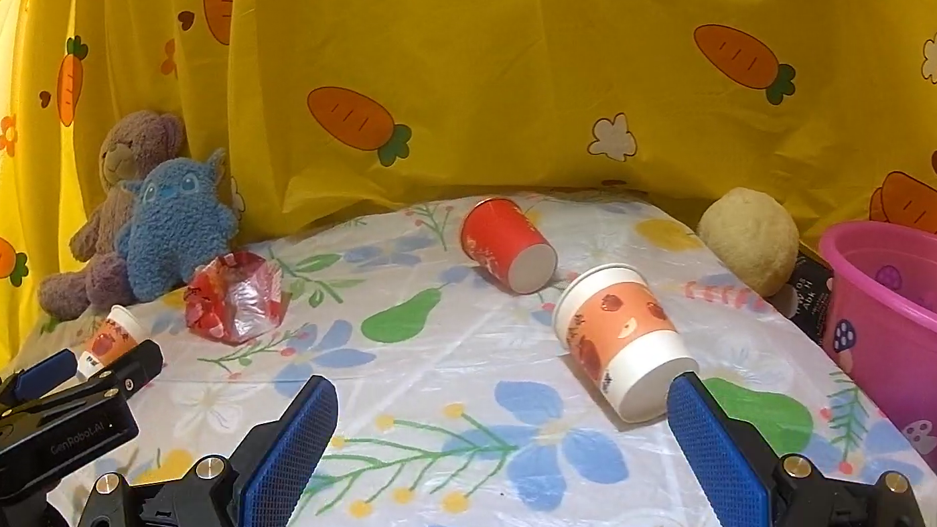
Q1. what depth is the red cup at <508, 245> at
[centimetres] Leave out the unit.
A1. 36.1

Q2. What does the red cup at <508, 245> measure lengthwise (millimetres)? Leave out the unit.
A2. 102

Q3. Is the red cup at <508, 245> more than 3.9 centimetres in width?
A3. yes

